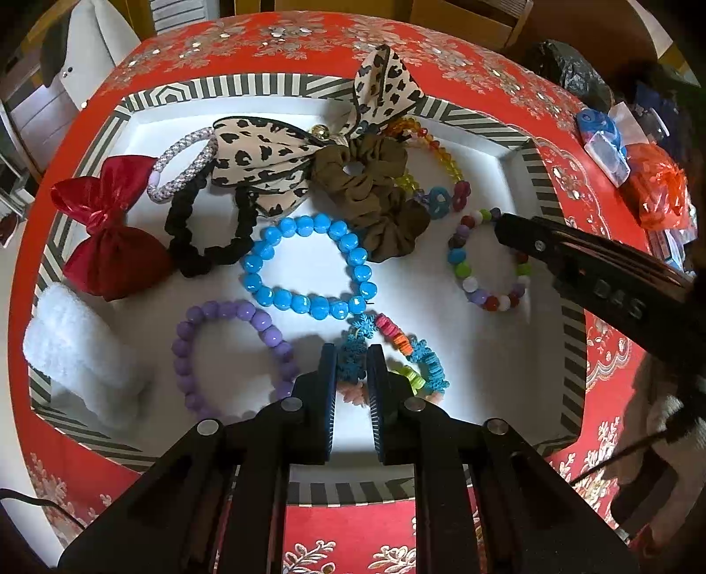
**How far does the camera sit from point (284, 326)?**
About 0.128 m.

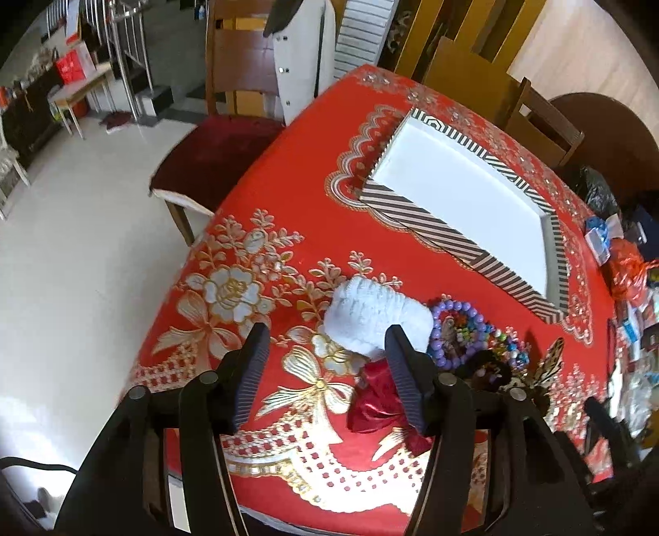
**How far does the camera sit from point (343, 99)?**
About 0.366 m.

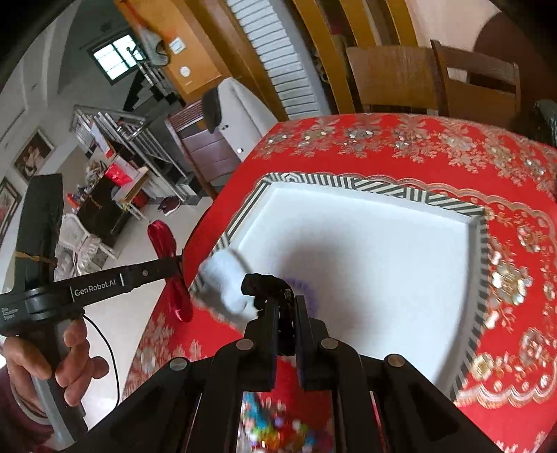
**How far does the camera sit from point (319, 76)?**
About 0.826 m.

